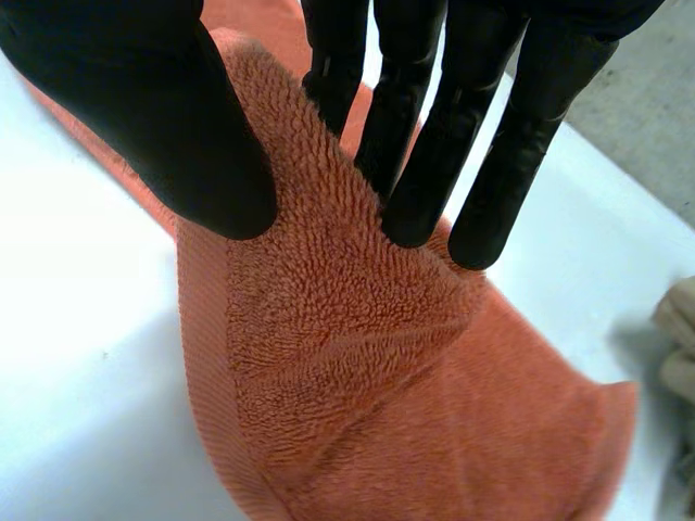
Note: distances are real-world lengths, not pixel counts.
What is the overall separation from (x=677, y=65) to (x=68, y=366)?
26.40 inches

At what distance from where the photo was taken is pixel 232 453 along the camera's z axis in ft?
0.485

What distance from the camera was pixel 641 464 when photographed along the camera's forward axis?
23.6 cm

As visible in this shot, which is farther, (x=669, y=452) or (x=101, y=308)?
(x=669, y=452)

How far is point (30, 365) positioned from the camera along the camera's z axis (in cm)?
14.6

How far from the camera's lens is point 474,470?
190 millimetres

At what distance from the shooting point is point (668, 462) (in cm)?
24.4

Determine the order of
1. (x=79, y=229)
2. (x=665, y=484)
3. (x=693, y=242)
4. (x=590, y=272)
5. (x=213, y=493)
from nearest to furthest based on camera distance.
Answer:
(x=213, y=493) < (x=79, y=229) < (x=665, y=484) < (x=590, y=272) < (x=693, y=242)

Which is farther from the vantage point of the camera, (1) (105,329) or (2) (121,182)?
(2) (121,182)

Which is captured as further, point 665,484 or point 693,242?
point 693,242

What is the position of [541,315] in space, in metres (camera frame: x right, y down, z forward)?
(0.130, 0.038, 0.281)

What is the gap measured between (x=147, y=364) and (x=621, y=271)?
0.382m

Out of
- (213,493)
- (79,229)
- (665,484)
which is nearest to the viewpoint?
(213,493)

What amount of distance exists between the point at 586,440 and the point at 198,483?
0.645 feet

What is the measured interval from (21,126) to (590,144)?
0.636m

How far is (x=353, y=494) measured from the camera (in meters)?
0.159

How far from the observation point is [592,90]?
57.4 centimetres

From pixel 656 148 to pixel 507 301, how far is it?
44.0 cm

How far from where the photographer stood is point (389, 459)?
172 mm

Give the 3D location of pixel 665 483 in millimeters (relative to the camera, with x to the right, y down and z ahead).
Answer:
(178, 125, 234)

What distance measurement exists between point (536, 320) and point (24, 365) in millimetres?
269

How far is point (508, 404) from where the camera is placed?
0.727 ft

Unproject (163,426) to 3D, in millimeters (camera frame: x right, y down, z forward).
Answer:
(-64, 60, 150)
